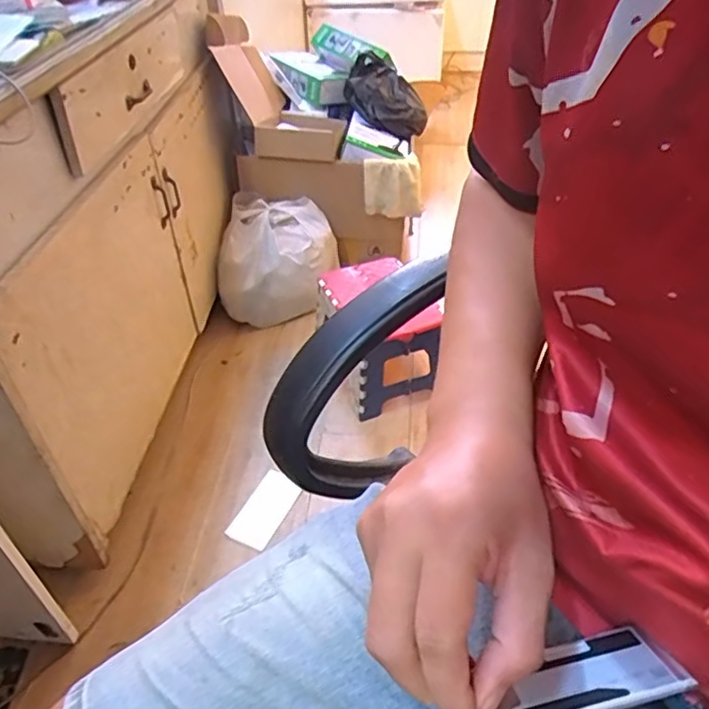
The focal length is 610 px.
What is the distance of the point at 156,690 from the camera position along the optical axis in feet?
1.277

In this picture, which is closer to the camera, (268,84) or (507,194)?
(507,194)

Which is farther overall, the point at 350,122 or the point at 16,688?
the point at 350,122

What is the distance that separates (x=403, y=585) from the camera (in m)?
0.259

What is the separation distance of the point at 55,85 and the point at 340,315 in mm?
624

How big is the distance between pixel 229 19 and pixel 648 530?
1.636 m

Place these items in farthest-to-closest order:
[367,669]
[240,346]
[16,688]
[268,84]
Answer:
1. [268,84]
2. [240,346]
3. [16,688]
4. [367,669]

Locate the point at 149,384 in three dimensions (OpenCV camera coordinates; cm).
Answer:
(-41.9, 6.3, 125.1)

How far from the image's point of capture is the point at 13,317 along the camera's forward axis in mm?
798

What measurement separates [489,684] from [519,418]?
133 mm

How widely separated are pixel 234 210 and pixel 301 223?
19.5 cm

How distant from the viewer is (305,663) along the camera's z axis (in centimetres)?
37.9

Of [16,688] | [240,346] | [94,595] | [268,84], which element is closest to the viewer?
[16,688]

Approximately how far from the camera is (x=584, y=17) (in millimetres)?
253

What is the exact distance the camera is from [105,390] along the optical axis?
108.1 centimetres

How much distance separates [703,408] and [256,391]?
1.239 meters

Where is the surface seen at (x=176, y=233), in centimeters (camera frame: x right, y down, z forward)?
(-37.9, -25.7, 131.1)

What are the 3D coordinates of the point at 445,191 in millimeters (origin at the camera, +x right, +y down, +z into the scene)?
(334, -596, 2239)

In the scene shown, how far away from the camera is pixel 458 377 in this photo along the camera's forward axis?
352mm

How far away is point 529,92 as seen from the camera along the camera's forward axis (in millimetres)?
327

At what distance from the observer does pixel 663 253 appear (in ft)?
0.781

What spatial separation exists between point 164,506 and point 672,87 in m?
1.138

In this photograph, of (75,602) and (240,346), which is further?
(240,346)
